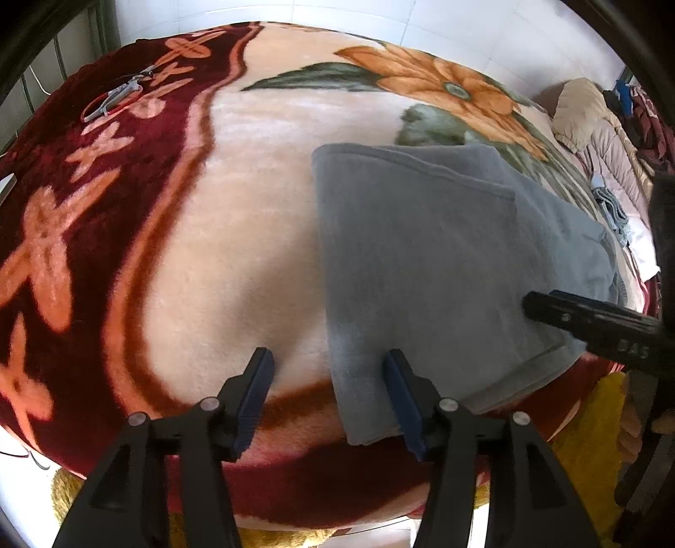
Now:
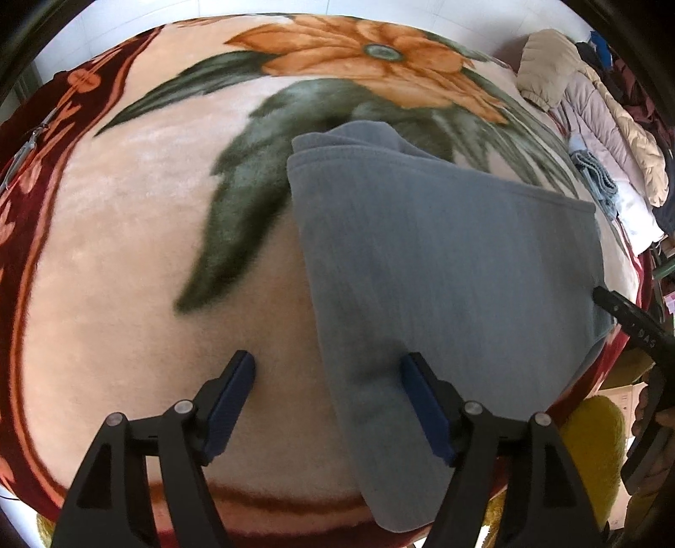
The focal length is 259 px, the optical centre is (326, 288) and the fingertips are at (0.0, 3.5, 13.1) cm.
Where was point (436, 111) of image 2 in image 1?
[507, 146]
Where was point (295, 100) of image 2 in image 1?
[425, 118]
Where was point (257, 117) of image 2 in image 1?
[407, 122]
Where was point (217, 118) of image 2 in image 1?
[377, 112]
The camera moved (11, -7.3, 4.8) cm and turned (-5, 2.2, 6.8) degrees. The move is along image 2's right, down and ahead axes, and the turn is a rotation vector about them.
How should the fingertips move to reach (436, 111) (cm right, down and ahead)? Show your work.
Same point in image 1: (507, 146)
Lens distortion: too large to triangulate
Depth ≈ 20.5 cm
Right of the camera ≈ 11.4 cm
Down from the camera ≈ -18.4 cm
Offset = (right, down, depth) − fingertips = (11.4, -18.4, 20.5) − (0.0, 3.5, 13.1) = (11.4, -21.9, 7.4) cm
Would the fingertips close on that exact spot? no
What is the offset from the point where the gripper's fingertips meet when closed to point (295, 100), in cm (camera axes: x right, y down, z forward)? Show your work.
Same point in image 1: (425, 118)
Lens distortion: too large to triangulate
Depth ≈ 18.1 cm
Right of the camera ≈ -2.7 cm
Down from the camera ≈ -16.3 cm
Offset = (right, down, depth) − fingertips = (-2.7, -16.3, 18.1) − (0.0, 3.5, 13.1) = (-2.7, -19.8, 5.0) cm
Would the fingertips close on that exact spot? no
